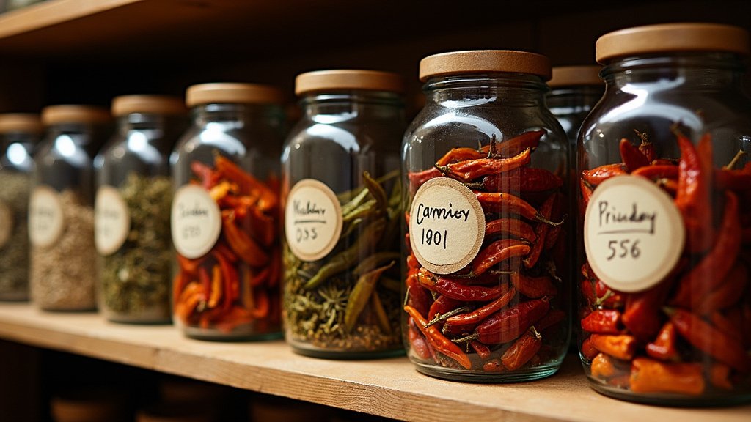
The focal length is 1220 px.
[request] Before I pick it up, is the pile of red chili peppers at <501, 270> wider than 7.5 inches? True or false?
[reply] False
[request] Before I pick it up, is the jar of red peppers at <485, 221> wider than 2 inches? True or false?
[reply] True
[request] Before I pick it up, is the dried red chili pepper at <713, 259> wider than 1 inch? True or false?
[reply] False
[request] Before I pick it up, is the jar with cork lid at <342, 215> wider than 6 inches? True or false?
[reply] False
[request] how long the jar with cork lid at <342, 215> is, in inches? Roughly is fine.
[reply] 7
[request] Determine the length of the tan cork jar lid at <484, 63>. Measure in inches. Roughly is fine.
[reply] 3
